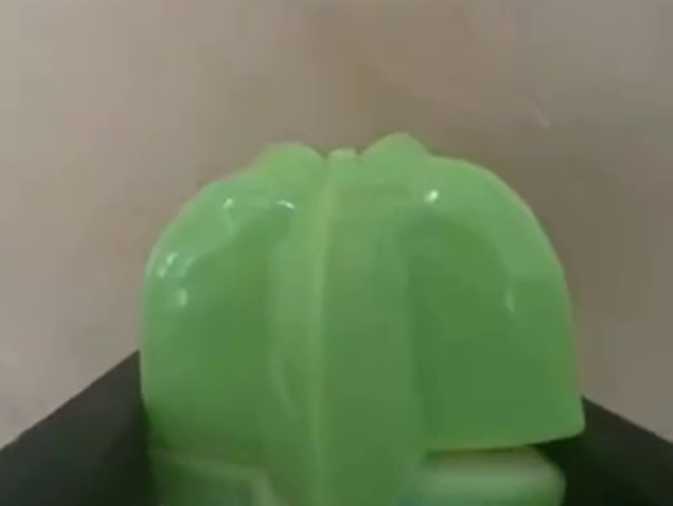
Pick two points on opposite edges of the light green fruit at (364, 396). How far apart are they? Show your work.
Physical span ≈ 4.9 cm
Endpoints: (144, 396), (579, 396)
Span in the image = 579 − 144 = 435 px
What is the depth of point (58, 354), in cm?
13.7
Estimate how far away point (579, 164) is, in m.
0.11
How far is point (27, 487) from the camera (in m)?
0.06
